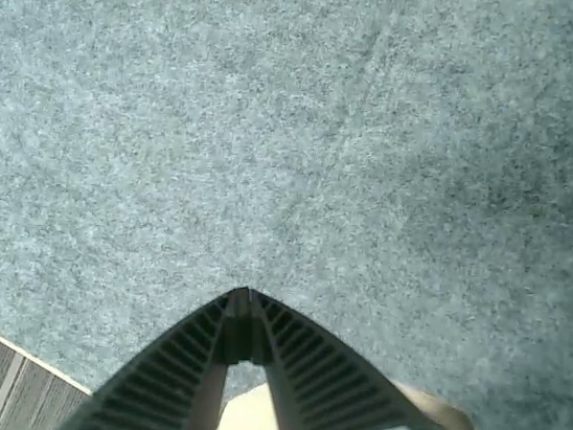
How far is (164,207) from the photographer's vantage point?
0.261 meters

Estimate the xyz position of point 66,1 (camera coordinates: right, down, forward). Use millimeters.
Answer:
(-122, -119, 263)

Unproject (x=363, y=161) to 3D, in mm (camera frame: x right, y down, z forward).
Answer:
(39, -27, 242)

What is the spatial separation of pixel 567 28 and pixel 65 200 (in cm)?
27.4

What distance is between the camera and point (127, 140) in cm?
26.2

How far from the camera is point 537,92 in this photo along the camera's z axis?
229mm

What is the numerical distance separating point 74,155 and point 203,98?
3.23 inches

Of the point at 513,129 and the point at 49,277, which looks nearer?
the point at 513,129

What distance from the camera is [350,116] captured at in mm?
242

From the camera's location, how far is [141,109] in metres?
0.260

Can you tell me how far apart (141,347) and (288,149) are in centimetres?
14.0

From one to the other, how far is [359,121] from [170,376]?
0.585 ft

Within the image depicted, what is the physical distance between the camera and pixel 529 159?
0.231 meters

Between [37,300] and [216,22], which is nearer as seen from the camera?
[216,22]

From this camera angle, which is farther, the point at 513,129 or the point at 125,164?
the point at 125,164

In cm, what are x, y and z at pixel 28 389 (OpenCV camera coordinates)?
(-59.5, 40.3, 107.3)

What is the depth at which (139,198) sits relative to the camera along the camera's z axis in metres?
0.263

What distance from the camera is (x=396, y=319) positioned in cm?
24.2

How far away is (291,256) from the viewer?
251 mm

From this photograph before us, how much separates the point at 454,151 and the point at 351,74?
6.4 centimetres

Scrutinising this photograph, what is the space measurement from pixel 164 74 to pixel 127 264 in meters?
0.107
